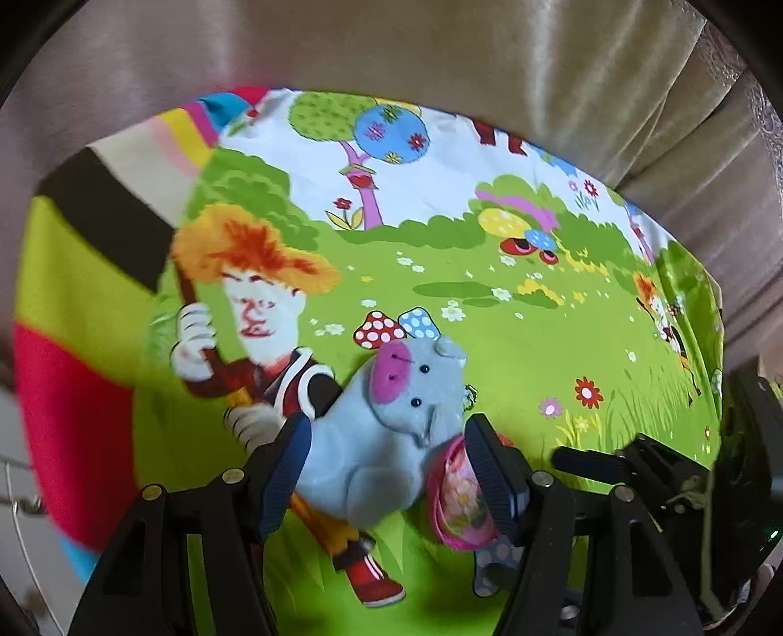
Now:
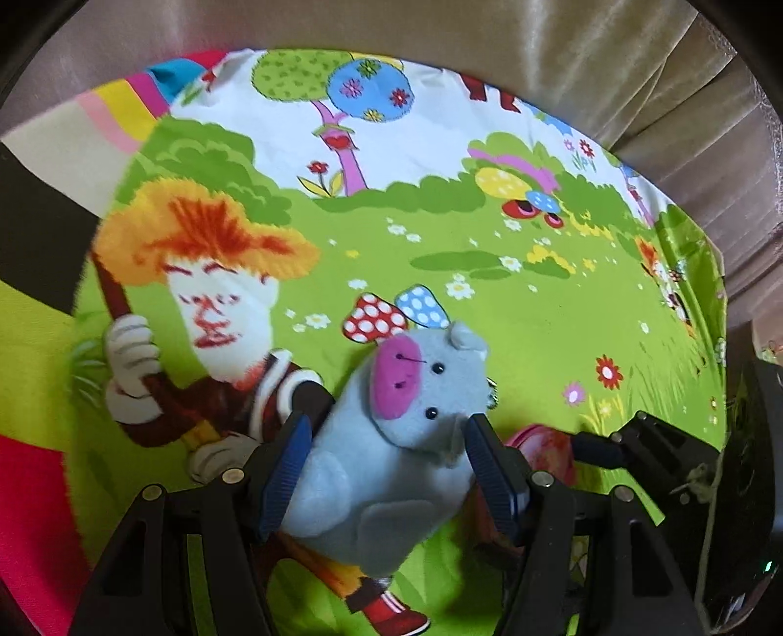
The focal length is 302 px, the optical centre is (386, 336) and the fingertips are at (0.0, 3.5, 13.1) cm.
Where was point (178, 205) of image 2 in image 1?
[231, 226]
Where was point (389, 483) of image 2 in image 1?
[377, 452]
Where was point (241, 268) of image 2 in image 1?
[277, 282]
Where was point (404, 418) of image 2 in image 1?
[394, 403]
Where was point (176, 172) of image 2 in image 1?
[228, 199]
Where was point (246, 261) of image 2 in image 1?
[281, 277]
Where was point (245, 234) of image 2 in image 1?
[281, 255]
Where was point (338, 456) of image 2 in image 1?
[340, 427]
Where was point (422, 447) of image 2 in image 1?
[406, 429]
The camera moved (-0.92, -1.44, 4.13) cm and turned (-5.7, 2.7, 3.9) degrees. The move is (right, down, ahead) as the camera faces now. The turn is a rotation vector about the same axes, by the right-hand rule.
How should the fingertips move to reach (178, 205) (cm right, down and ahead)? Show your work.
Match in image 1: (231, 226)
Lens distortion: too large to triangulate
Estimated depth ≈ 11.5 cm
Right of the camera ≈ -10.5 cm
Down from the camera ≈ -6.6 cm
From the fingertips = (right, down, depth) - fingertips = (-10.5, -6.6, 11.5) - (0.0, 3.5, 13.1) = (-10.5, -10.1, -1.6) cm
Is that point where the fingertips would close? no
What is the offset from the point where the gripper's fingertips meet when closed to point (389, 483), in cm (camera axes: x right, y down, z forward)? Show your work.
Match in image 1: (377, 452)
Lens distortion: too large to triangulate
Estimated depth ≈ 11.6 cm
Right of the camera ≈ 0.1 cm
Down from the camera ≈ 6.2 cm
From the fingertips = (right, down, depth) - fingertips = (0.1, 6.2, 11.6) - (0.0, 3.5, 13.1) = (0.1, 2.7, -1.5) cm
Is that point where the fingertips would close? no
